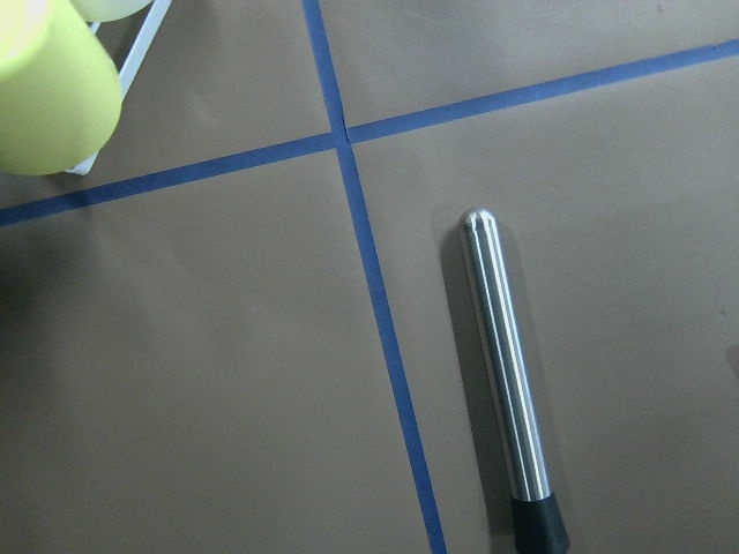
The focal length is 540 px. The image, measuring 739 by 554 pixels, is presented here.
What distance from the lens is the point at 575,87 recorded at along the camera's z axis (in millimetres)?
322

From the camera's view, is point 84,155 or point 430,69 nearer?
point 84,155

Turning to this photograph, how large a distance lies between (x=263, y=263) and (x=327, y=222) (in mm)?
46

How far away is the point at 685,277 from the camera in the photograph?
0.330 meters

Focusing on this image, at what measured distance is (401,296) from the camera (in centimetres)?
32.6

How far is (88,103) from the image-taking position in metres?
0.217

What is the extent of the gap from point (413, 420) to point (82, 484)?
205mm

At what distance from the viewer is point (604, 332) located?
330mm

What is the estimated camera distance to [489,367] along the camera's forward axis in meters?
0.318

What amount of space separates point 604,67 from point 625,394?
0.655 ft

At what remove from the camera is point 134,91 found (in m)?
0.315

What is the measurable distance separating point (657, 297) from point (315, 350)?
0.212 meters

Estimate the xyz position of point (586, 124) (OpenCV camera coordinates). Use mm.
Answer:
(130, -94, 323)

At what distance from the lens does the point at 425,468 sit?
331 mm

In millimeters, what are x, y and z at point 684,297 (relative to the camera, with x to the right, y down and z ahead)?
(194, 11, 331)

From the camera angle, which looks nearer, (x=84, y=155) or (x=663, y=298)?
(x=84, y=155)

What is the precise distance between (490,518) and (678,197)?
229 millimetres

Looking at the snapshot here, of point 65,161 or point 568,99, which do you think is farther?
point 568,99

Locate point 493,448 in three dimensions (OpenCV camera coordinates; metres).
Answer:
(0.076, 0.104, 0.332)

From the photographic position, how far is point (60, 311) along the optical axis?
12.60 inches

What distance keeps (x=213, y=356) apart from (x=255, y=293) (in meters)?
0.046
